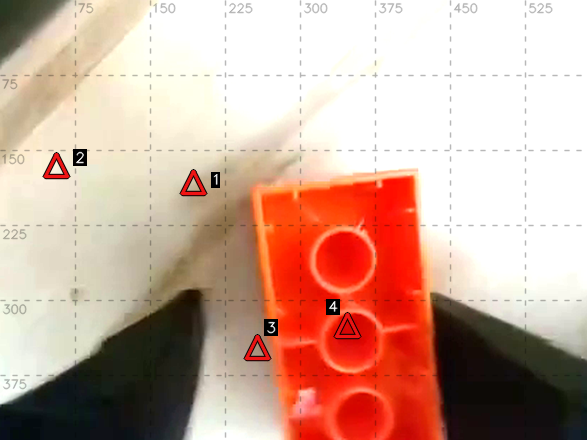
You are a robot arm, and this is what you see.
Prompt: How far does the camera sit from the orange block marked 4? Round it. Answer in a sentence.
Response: From the lens, the orange block marked 4 is about 0.08 m away.

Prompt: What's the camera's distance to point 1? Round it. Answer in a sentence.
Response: The photo places point 1 at a depth of 0.09 m.

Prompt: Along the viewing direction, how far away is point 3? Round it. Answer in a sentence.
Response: The distance between the camera and point 3 comes out to 0.10 m.

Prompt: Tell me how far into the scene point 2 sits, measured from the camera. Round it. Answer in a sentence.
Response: The z-distance from the camera to point 2 is 0.09 m.

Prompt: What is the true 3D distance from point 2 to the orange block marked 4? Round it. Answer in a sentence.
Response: The 3D distance between point 2 and the orange block marked 4 comes to 0.07 m.

